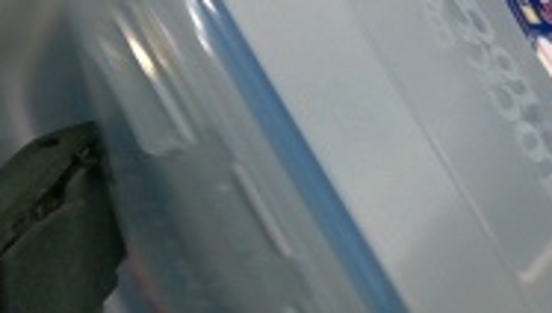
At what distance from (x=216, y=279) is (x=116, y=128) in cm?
2.4

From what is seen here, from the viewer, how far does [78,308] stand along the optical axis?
0.084 meters

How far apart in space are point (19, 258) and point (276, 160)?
3.0 cm

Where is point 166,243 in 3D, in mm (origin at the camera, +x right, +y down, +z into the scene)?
(-15, 12, 89)

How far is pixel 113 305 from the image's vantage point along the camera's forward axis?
0.379 feet

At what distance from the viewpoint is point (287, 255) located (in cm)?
7.6

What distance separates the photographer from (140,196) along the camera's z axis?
0.088 meters

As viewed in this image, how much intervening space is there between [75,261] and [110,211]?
0.040ft

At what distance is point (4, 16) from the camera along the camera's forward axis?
144 mm

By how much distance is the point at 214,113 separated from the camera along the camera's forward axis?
0.248ft

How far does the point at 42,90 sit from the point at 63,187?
0.219 feet

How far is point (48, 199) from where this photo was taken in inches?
3.08

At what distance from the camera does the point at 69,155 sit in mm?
87

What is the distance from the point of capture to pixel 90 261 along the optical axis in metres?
0.087

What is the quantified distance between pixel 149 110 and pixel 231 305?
0.027 m

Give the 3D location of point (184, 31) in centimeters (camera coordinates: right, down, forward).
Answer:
(-1.1, -1.5, 7.5)

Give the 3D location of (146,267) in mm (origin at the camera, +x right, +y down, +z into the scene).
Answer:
(-19, 16, 96)
